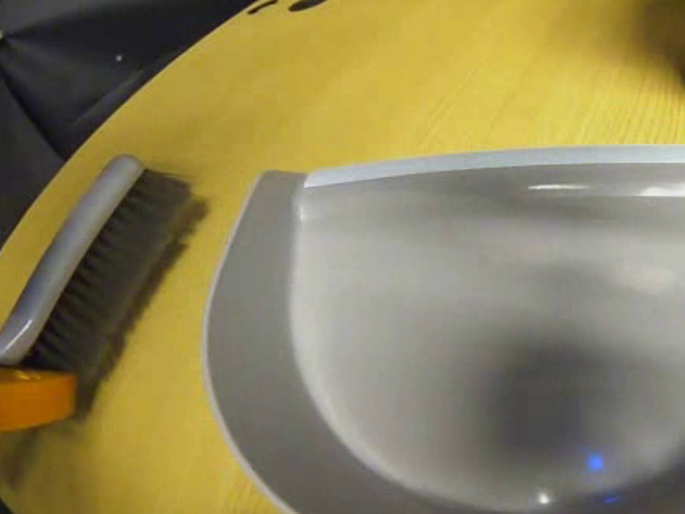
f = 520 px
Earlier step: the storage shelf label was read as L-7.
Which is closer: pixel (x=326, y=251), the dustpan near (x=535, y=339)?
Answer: the dustpan near (x=535, y=339)
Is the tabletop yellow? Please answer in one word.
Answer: Yes
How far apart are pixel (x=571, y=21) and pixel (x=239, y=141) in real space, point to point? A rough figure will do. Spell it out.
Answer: twelve inches
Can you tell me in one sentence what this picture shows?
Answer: A grey dustpan and a dark-bristled brush are on a yellow wood-grain table.
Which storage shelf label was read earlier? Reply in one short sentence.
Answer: The storage shelf label was L-7.
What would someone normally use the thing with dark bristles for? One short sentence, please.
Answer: It is normally used for sweeping up dust and crumbs.
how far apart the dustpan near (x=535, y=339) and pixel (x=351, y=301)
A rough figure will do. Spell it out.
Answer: three inches
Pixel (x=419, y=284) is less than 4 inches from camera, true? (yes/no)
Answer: no
